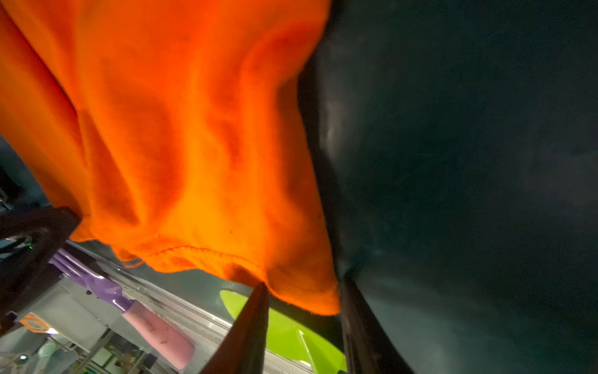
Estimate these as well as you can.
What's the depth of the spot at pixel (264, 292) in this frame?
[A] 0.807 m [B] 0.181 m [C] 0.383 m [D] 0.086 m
D
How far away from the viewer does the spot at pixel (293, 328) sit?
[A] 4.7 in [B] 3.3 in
A
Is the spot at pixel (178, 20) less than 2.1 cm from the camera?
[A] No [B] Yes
A
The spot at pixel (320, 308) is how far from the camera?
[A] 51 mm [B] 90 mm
B
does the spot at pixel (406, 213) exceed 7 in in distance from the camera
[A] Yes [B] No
B
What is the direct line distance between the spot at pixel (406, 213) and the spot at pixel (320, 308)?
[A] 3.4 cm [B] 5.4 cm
B
